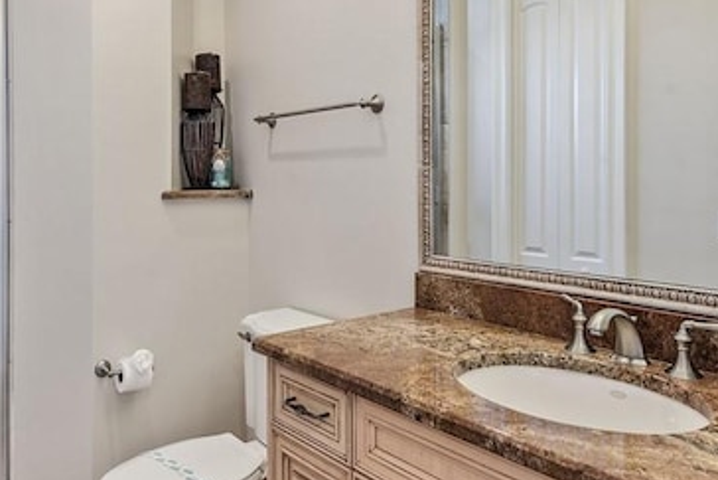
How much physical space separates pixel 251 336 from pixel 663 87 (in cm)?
136

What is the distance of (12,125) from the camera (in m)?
1.99

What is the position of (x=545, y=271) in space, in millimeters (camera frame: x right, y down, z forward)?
(425, 67, 1409)

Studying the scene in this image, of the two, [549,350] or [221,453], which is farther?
[221,453]

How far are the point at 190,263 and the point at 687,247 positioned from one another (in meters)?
1.61

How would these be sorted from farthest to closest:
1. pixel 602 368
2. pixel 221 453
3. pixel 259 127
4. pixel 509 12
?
pixel 259 127
pixel 221 453
pixel 509 12
pixel 602 368

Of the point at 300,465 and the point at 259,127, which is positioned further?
the point at 259,127

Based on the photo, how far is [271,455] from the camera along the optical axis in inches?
54.9

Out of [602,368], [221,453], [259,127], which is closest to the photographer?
[602,368]

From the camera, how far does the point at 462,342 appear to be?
1.33 metres

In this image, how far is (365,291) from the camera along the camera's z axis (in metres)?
1.86

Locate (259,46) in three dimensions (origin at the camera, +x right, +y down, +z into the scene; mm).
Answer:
(-380, -735, 2182)

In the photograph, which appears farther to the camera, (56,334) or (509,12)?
(56,334)

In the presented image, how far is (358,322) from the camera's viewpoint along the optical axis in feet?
4.97

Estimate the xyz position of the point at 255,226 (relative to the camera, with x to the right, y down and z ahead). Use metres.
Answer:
(-0.40, -0.06, 2.29)

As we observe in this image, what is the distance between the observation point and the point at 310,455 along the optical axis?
1.26m

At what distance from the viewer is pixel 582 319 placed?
125 cm

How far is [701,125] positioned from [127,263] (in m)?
1.71

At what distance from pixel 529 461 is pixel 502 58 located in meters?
0.99

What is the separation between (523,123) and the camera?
4.76 ft

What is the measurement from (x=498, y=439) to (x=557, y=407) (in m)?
0.38

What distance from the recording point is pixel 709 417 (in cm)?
97

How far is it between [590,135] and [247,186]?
1370 millimetres
